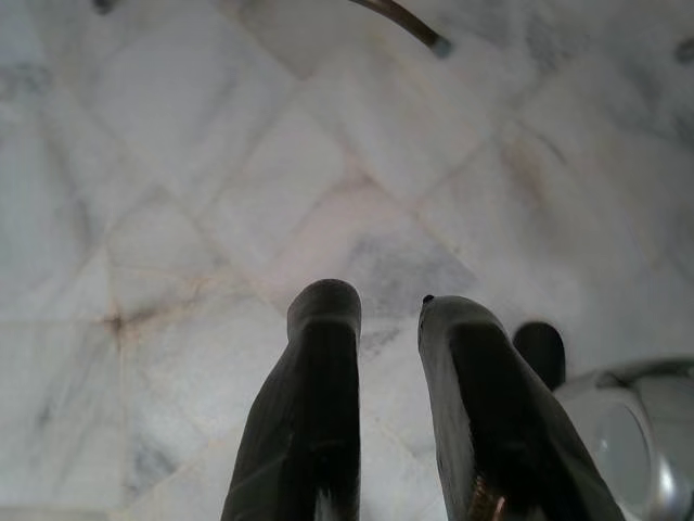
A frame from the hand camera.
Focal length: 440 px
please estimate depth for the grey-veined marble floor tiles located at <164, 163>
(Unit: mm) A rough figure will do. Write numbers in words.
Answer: Seven hundred seventy-seven millimetres.
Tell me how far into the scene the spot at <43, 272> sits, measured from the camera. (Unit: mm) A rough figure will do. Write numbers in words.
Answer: Eight hundred seven millimetres.
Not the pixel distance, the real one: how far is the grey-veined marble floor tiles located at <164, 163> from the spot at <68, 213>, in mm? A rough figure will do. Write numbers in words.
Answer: Two hundred fifteen millimetres.
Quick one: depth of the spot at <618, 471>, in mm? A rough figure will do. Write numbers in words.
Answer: Two hundred eighty-two millimetres.
